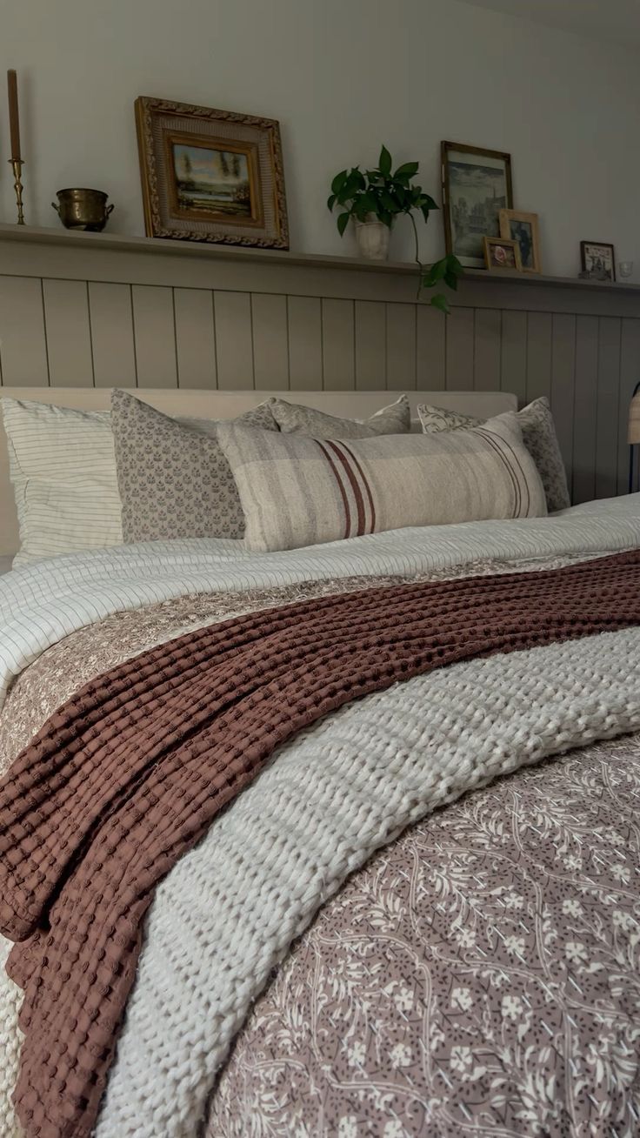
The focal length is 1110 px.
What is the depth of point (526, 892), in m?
1.486
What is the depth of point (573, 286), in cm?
424.1
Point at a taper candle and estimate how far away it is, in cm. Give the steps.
Location: (14, 115)
Opposite edges: (11, 70), (17, 161)
Size in the image = sqrt((17 - 11)^2 + (161 - 70)^2) = 91 px
Actual size: about 26.1 cm
Distance = focal length * actual size / size in the image = 1110 * 26.1 / 91 = 318.4 cm
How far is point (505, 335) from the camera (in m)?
4.201
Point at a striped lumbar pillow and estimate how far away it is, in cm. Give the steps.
Location: (377, 483)
Opposite edges: (239, 490), (536, 473)
Size in the image = sqrt((536 - 239)^2 + (490 - 473)^2) = 297 px
Actual size: about 76.9 cm
Distance = focal length * actual size / size in the image = 1110 * 76.9 / 297 = 287.4 cm
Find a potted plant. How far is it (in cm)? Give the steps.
Location: (383, 211)
Opposite edges: (350, 170), (448, 311)
Size in the image = sqrt((448 - 350)^2 + (311 - 170)^2) = 172 px
Actual size: about 57.6 cm
Distance = focal length * actual size / size in the image = 1110 * 57.6 / 172 = 371.7 cm
